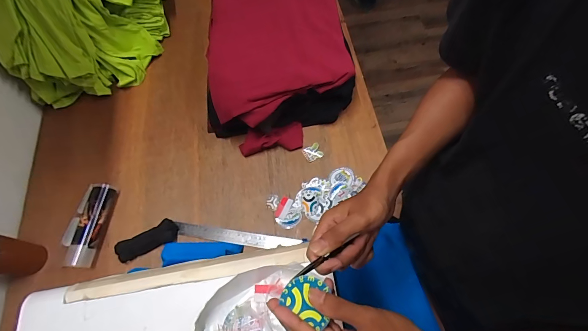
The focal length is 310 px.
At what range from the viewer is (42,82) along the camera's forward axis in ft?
2.71

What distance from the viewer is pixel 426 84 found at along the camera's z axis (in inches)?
69.06

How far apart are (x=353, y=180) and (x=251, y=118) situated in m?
0.28

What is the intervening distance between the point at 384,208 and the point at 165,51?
83.0 centimetres

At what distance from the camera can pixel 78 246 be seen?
69.5 centimetres

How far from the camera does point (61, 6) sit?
0.73m

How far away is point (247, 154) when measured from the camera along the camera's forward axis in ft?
2.56

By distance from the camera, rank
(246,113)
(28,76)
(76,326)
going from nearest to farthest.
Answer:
(76,326)
(246,113)
(28,76)

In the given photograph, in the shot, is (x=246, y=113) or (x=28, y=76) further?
(x=28, y=76)

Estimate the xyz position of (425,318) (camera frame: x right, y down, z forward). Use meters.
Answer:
(0.268, 0.311, 0.627)

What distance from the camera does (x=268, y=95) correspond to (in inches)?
27.32

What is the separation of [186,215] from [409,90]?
146.2 centimetres

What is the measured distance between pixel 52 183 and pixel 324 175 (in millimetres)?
649

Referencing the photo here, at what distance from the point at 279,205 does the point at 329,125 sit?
0.817 ft

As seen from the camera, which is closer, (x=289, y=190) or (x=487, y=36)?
(x=487, y=36)

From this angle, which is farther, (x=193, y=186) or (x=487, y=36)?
(x=193, y=186)

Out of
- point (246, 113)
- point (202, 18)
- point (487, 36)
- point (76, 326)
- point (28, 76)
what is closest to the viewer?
point (487, 36)

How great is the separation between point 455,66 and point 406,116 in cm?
137.4

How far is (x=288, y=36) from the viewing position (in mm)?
815

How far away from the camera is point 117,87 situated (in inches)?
34.95

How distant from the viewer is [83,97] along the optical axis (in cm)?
89.4

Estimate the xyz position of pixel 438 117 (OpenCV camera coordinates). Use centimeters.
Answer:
(20.4, -6.8, 42.0)

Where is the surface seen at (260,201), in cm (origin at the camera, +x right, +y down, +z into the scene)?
(-7.7, 8.4, 74.5)
